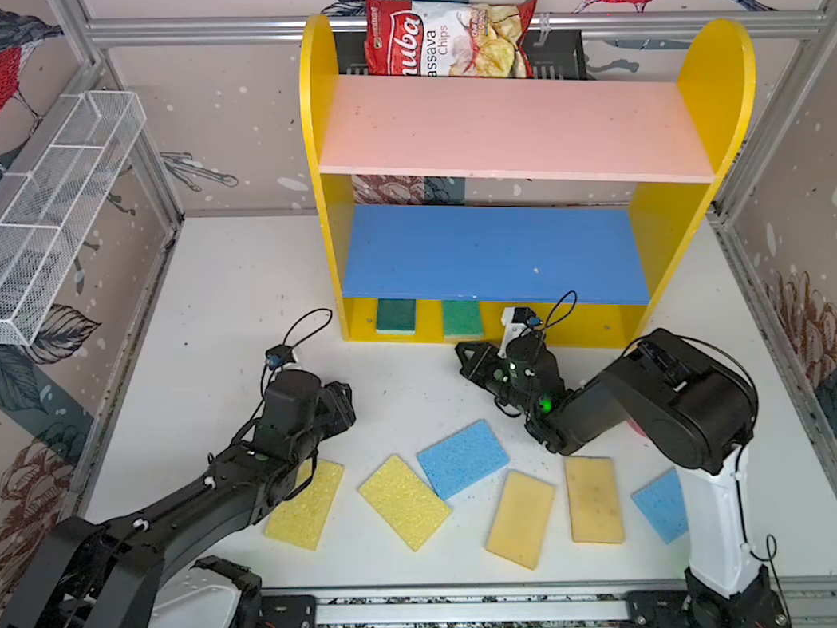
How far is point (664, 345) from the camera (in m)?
0.611
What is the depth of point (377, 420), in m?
0.932
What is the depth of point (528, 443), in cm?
91.0
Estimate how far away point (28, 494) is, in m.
0.828
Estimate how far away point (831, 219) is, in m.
0.944
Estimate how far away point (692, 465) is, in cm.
54.6
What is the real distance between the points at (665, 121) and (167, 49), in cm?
81.4
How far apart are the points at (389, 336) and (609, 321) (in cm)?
39.5
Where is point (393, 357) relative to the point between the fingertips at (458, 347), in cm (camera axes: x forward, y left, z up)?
0.8, 11.2, -1.9
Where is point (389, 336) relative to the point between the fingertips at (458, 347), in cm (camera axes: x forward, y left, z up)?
2.5, 12.0, 1.6
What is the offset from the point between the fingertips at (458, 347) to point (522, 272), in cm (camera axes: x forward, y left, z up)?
-5.2, -10.1, 13.0
